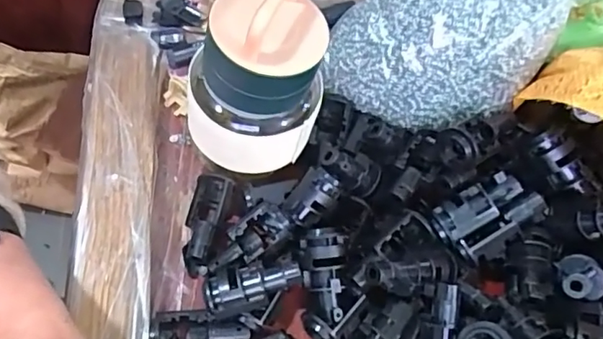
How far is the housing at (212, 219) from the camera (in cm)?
32.1
